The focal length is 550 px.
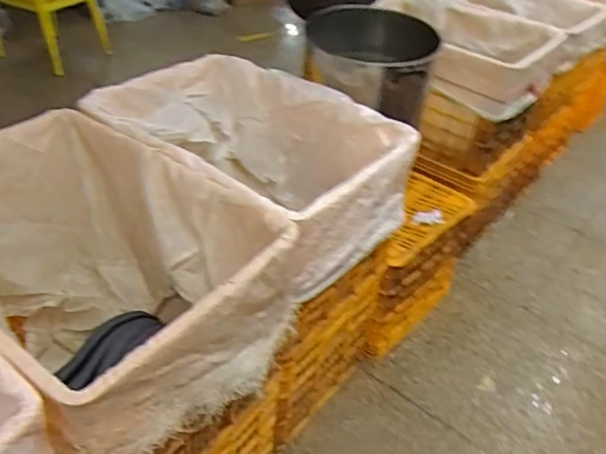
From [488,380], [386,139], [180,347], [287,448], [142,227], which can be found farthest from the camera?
[488,380]

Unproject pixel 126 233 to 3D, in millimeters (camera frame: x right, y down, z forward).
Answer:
(-388, 15, 1213)

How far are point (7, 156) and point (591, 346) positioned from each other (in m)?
1.881

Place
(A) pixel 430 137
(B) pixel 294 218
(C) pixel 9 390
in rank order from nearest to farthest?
(C) pixel 9 390 < (B) pixel 294 218 < (A) pixel 430 137

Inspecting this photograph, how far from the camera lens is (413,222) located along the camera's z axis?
173.5cm

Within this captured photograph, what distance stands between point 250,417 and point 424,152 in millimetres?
1226

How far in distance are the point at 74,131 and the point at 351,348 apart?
0.977m

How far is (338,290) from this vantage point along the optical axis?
1.295 m

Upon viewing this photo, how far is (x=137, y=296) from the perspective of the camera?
1.244 metres

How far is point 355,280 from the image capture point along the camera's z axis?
1.390m

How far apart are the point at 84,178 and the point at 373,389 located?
1050 millimetres

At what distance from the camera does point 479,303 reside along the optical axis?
77.52 inches

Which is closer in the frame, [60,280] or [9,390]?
[9,390]

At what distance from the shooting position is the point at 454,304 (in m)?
1.976

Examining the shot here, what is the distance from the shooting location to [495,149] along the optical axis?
6.409ft

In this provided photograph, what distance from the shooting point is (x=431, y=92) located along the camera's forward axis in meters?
1.739

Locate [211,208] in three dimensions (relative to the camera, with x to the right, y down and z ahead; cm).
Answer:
(-17.8, -3.6, 106.7)

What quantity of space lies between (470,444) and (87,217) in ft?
3.984

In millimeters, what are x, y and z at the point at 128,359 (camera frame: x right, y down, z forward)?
(-224, 170, 709)

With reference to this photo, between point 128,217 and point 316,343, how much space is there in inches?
21.24

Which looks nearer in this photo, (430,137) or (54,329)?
(54,329)

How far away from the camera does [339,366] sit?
1.600 meters

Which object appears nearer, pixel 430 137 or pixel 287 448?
pixel 287 448
